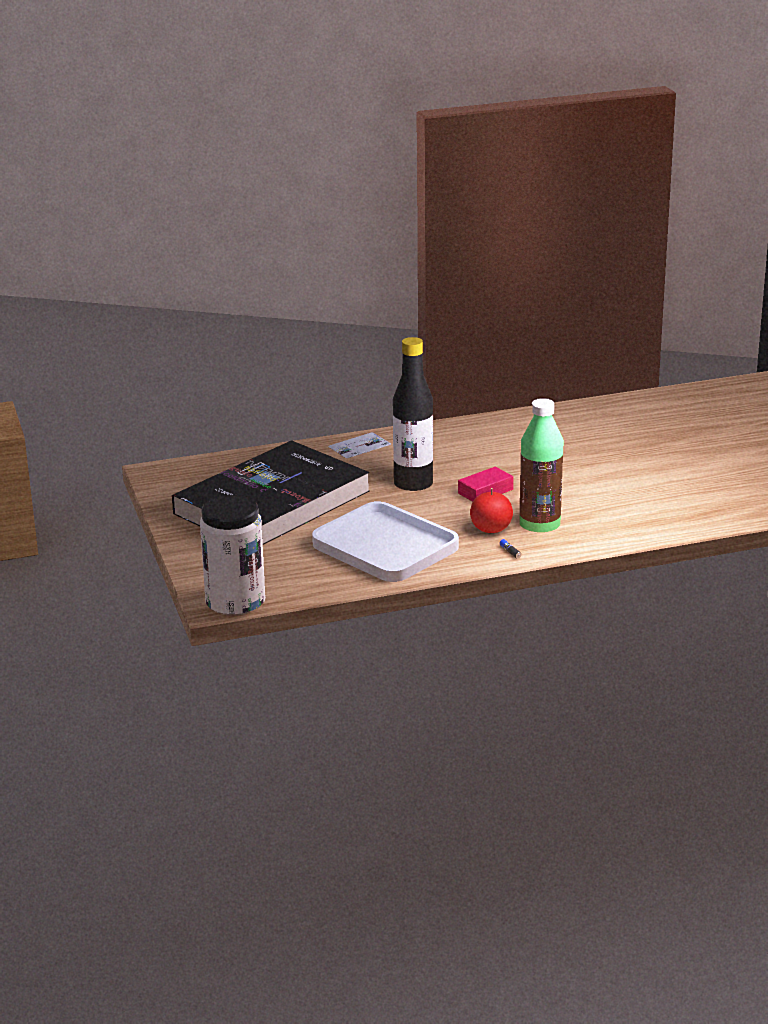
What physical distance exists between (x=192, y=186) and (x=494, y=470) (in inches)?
108.82

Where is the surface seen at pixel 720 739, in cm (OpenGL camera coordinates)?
(64.0, -43.2, -352.0)

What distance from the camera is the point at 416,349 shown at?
2.700 m

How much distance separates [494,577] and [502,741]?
3.367ft

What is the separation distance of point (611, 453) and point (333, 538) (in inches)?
19.92

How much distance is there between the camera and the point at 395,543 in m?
2.640

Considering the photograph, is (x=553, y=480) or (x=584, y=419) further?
(x=584, y=419)

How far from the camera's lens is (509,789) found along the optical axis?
339.0 cm

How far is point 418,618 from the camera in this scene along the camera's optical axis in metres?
3.928

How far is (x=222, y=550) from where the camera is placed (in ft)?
7.955

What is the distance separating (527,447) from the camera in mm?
2617

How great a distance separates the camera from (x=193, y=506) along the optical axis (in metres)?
2.697

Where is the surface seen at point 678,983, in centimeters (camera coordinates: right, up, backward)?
(46.6, -74.6, -293.2)

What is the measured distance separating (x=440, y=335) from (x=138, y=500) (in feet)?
5.928

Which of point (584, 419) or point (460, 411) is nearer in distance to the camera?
point (584, 419)

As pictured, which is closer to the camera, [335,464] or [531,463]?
[531,463]

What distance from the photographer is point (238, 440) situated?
15.460 feet
